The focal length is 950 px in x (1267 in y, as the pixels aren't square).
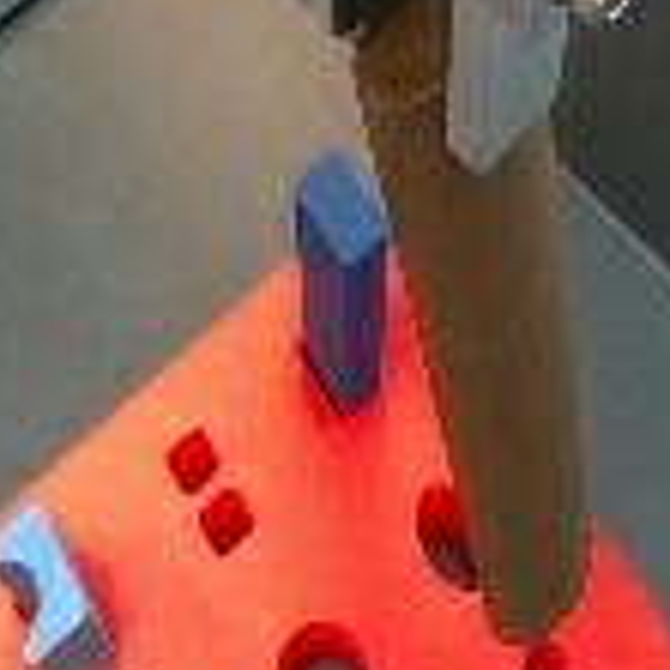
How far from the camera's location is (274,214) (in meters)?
0.503

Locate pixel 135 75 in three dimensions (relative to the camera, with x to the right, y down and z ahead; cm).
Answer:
(-11.3, -11.1, 53.5)

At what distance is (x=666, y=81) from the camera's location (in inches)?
17.60

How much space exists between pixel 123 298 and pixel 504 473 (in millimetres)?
315

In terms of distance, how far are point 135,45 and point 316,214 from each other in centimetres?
25.6

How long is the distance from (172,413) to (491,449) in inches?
9.18

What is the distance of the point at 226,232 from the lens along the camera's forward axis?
0.500m

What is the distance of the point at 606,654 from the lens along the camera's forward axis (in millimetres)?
377

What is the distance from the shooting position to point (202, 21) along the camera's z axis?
1.796 ft

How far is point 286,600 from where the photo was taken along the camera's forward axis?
0.386m

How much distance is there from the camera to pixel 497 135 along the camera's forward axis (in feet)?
0.433

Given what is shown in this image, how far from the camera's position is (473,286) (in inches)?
6.76

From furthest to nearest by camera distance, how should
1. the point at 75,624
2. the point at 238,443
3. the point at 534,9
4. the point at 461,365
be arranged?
the point at 238,443 > the point at 75,624 > the point at 461,365 > the point at 534,9

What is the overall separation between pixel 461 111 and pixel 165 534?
0.290 metres

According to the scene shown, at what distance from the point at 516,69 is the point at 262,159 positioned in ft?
1.304

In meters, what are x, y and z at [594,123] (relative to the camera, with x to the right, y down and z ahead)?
(0.137, -0.084, 0.485)

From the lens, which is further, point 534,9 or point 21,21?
point 21,21

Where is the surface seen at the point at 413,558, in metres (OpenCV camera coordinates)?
(0.033, 0.068, 0.391)

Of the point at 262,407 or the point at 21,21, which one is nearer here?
the point at 262,407

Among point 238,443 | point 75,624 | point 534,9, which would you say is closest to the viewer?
point 534,9

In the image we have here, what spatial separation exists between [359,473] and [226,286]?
0.126 metres

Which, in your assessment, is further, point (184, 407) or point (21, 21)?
point (21, 21)

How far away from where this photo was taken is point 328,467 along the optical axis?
40.4 centimetres
